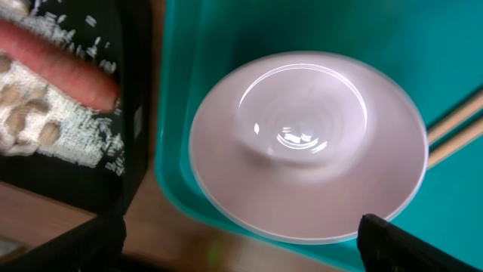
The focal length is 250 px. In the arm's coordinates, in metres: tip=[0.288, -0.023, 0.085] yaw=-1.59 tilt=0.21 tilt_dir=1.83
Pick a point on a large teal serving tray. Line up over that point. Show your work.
Large teal serving tray: pixel (415, 37)
Where the gripper would land: (266, 124)
Error right in the image ≈ 0.076 m
Error up in the image ≈ 0.059 m
Image right, in the arm's axes = (cos(yaw), sin(yaw)) = (cos(-1.59), sin(-1.59)) = (-0.019, -1.000)
Image up, in the arm's axes = (-sin(yaw), cos(yaw)) = (1.000, -0.019)
Move = error right * image right + error up * image up = 0.076 * (-0.019, -1.000) + 0.059 * (1.000, -0.019) = (0.058, -0.077) m
Target = tip + move = (0.288, -0.023) + (0.058, -0.077) = (0.346, -0.100) m
Distance to move = sqrt(0.058^2 + (-0.077)^2) = 0.096 m
Already lined up (within 0.02 m)? 0.096 >= 0.02, so no
